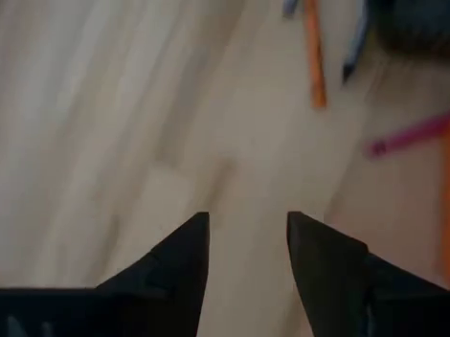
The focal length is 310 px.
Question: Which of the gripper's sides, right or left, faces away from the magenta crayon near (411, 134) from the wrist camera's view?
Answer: left

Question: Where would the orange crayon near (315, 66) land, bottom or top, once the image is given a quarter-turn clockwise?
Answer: bottom

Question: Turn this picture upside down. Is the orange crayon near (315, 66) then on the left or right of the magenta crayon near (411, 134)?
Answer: right

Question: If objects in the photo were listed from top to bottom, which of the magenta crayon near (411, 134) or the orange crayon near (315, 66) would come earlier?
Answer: the orange crayon

